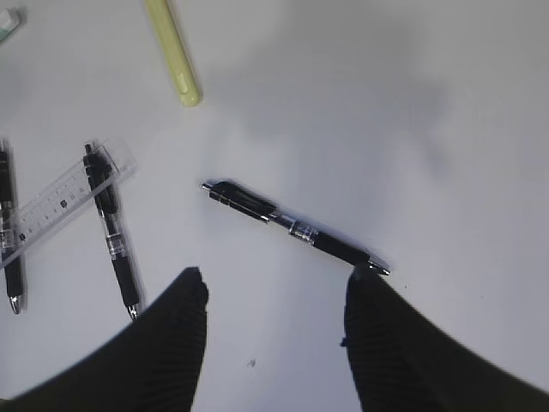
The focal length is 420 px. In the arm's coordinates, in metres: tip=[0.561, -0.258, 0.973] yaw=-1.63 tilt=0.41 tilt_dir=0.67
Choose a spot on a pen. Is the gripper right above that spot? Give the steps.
Pen: at (226, 192)
Where the gripper would land: (338, 195)
Offset right in the picture ~ -0.081 m
Offset up in the picture ~ 0.001 m
Picture right, in the arm's axes = (cos(yaw), sin(yaw)) = (cos(-1.63), sin(-1.63)) = (-0.059, -0.998)
Picture up, in the arm's axes = (-sin(yaw), cos(yaw)) = (0.998, -0.059)
Move = offset right * picture right + offset up * picture up = -0.081 * (-0.059, -0.998) + 0.001 * (0.998, -0.059) = (0.006, 0.081) m
New position = tip + move = (0.561, -0.258) + (0.006, 0.081) = (0.567, -0.177) m
Length of the move = sqrt(0.006**2 + 0.081**2) = 0.081 m
Lined up (within 0.02 m)? 0.081 >= 0.02, so no
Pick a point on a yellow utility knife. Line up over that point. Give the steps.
Yellow utility knife: at (187, 87)
Where the gripper would land: (338, 195)
Offset right in the picture ~ -0.114 m
Offset up in the picture ~ 0.077 m
Picture right, in the arm's axes = (cos(yaw), sin(yaw)) = (cos(-1.63), sin(-1.63)) = (-0.059, -0.998)
Picture up, in the arm's axes = (-sin(yaw), cos(yaw)) = (0.998, -0.059)
Move = offset right * picture right + offset up * picture up = -0.114 * (-0.059, -0.998) + 0.077 * (0.998, -0.059) = (0.084, 0.109) m
New position = tip + move = (0.561, -0.258) + (0.084, 0.109) = (0.645, -0.149) m
Length of the move = sqrt(0.084**2 + 0.109**2) = 0.138 m
Lined up before moving (within 0.02 m)? 0.138 >= 0.02, so no
